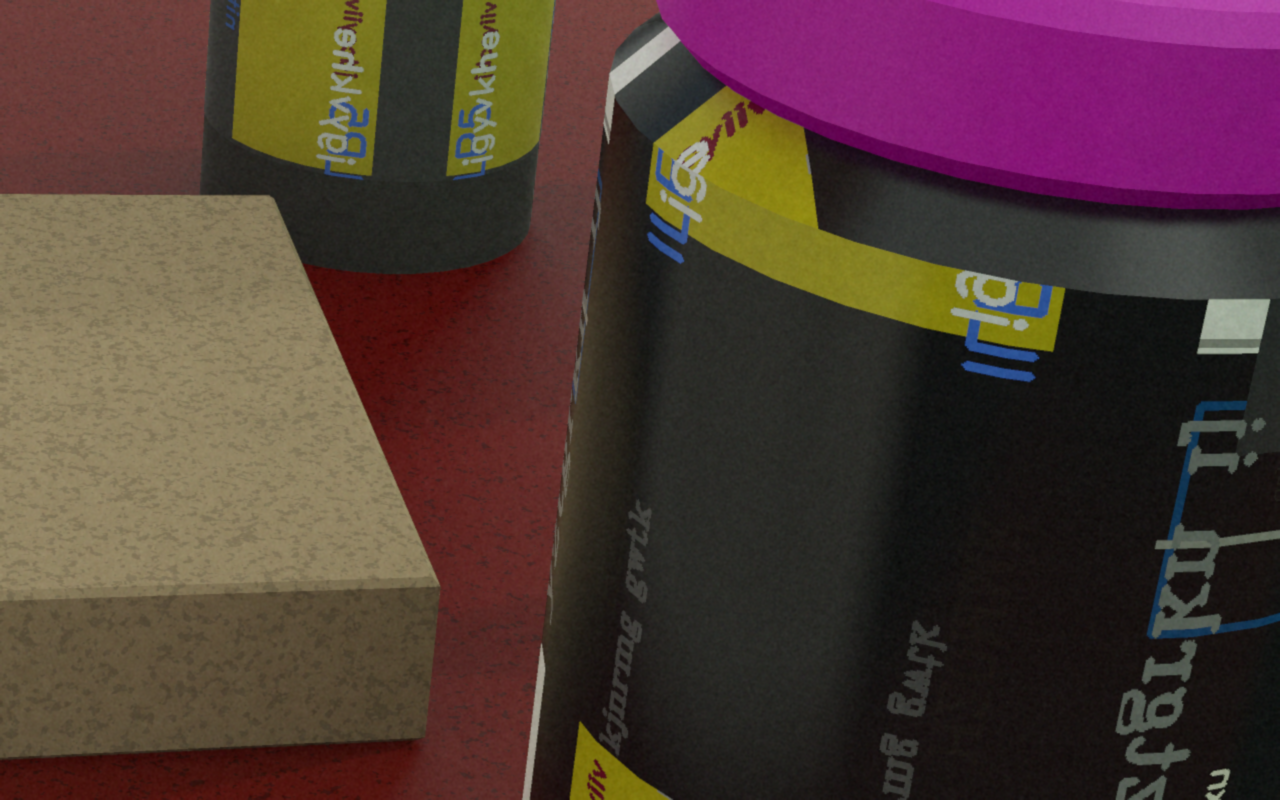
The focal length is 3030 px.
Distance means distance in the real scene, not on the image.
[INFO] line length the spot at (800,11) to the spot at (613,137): 0.026m
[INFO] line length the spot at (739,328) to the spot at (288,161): 0.233m
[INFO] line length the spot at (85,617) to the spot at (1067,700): 0.128m
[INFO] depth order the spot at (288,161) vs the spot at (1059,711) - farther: the spot at (288,161)
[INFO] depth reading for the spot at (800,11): 0.220m
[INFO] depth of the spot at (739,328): 0.228m
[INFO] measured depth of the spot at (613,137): 0.241m
